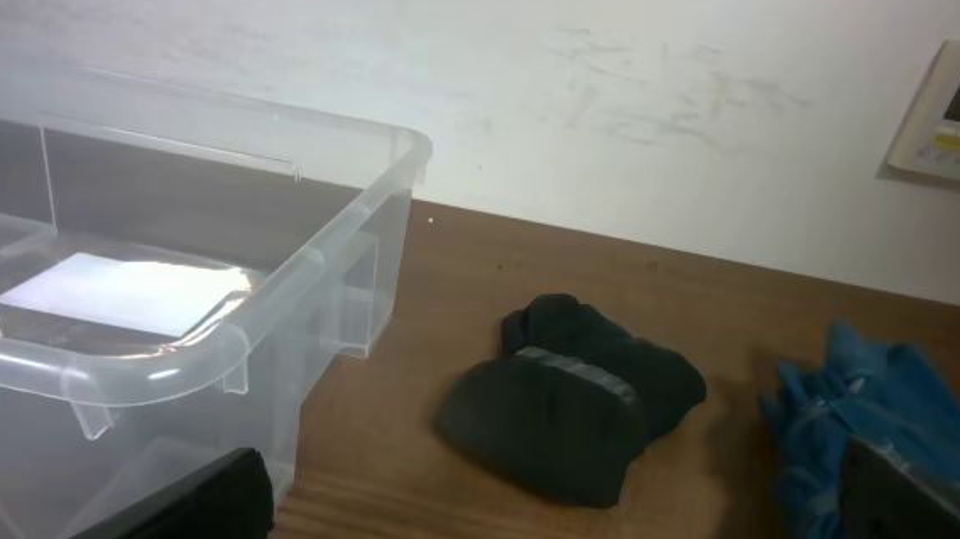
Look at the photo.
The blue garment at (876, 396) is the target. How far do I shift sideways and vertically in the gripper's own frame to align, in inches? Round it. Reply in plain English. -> In the gripper frame, pointing the fingers straight at the blue garment at (876, 396) calls for a shift of 9 in to the right and 6 in down.
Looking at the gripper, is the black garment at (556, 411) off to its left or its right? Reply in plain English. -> To reach the black garment at (556, 411), the hand has to go right.
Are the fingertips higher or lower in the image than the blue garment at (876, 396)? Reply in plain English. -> The fingertips are lower in the image.
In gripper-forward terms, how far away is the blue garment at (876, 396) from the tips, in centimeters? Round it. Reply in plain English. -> Depth-wise, along the approach, the blue garment at (876, 396) lies in front of the fingers by 21 cm.
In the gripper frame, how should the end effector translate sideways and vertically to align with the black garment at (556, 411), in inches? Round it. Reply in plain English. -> The alignment correction needed for the black garment at (556, 411) in the tool frame is 1 in to the right and 5 in down.
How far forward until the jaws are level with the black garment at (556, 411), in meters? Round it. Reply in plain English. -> Projected onto the approach axis, the distance from the fingertips to the black garment at (556, 411) comes to 0.17 m.
